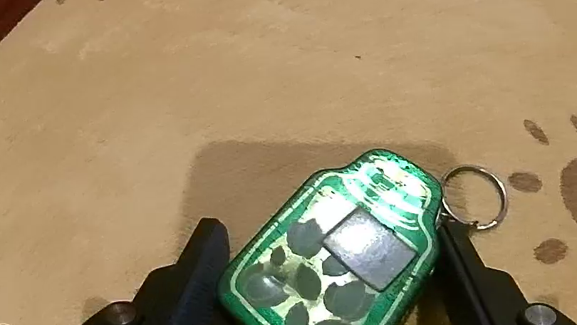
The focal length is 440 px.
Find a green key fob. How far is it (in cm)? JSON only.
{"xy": [333, 273], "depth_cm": 10.3}
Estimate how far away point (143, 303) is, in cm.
8.0
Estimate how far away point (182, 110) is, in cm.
15.5
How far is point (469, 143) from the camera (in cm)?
15.4
